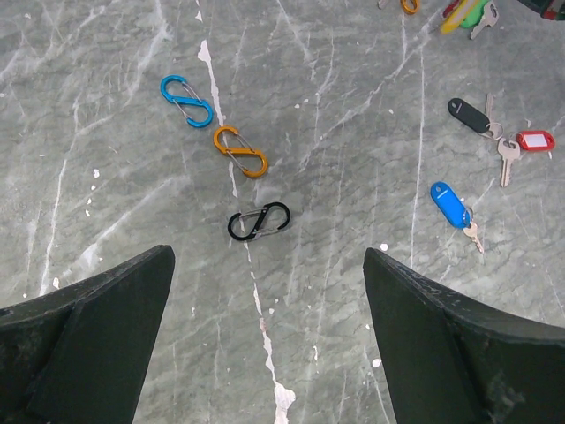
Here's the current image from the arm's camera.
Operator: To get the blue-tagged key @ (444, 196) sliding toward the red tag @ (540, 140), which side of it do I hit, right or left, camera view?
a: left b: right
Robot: a
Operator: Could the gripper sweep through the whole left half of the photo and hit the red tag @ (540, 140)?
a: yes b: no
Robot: b
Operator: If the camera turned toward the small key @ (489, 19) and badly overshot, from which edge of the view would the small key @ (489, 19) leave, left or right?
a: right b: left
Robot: b
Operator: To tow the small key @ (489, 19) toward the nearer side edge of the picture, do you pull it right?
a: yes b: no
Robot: a
